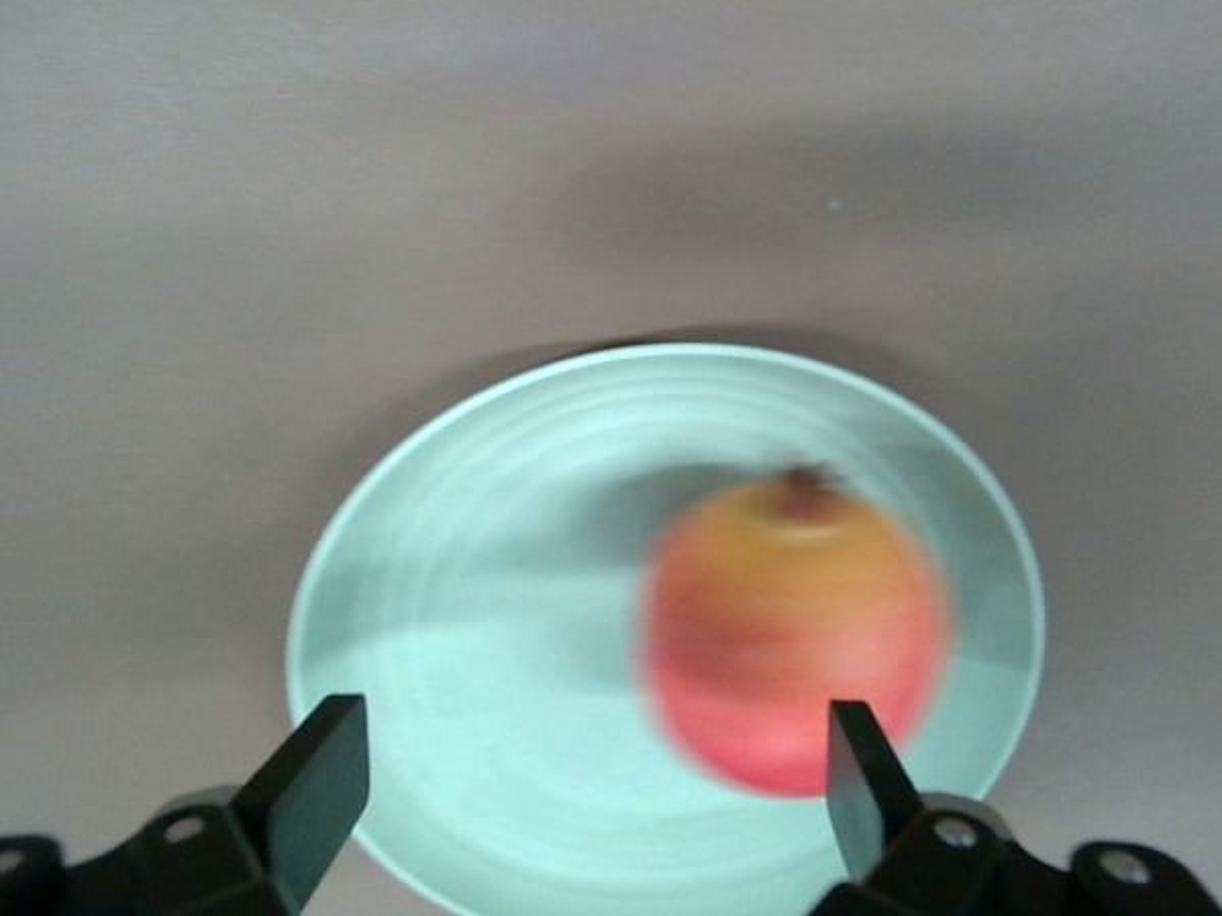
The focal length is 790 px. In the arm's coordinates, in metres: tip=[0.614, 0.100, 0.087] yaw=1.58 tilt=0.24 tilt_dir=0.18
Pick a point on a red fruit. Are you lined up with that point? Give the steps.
Red fruit: pixel (796, 598)
Spot straight below the gripper: (607, 530)
Error right in the picture ≈ 0.046 m
Error up in the picture ≈ 0.009 m, after correcting for the viewing angle (in raw pixels, the point is below the landing spot)
Picture right, in the arm's axes = (cos(yaw), sin(yaw)) = (cos(1.58), sin(1.58)) = (-0.009, 1.000)
Picture up, in the arm's axes = (-sin(yaw), cos(yaw)) = (-1.000, -0.009)
Move = error right * picture right + error up * picture up = 0.046 * (-0.009, 1.000) + 0.009 * (-1.000, -0.009) = (-0.009, 0.046) m
Target = tip + move = (0.614, 0.100) + (-0.009, 0.046) = (0.605, 0.146) m
Distance to move = sqrt((-0.009)^2 + 0.046^2) = 0.047 m
Lined up (within 0.02 m)? 0.047 >= 0.02, so no
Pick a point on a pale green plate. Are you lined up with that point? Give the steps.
Pale green plate: pixel (470, 598)
Spot straight below the gripper: (607, 530)
Error right in the picture ≈ -0.043 m
Error up in the picture ≈ -0.021 m
Picture right, in the arm's axes = (cos(yaw), sin(yaw)) = (cos(1.58), sin(1.58)) = (-0.009, 1.000)
Picture up, in the arm's axes = (-sin(yaw), cos(yaw)) = (-1.000, -0.009)
Move = error right * picture right + error up * picture up = -0.043 * (-0.009, 1.000) + (-0.021) * (-1.000, -0.009) = (0.021, -0.043) m
Target = tip + move = (0.614, 0.100) + (0.021, -0.043) = (0.635, 0.057) m
Distance to move = sqrt(0.021^2 + (-0.043)^2) = 0.048 m
Lined up (within 0.02 m)? 0.048 >= 0.02, so no
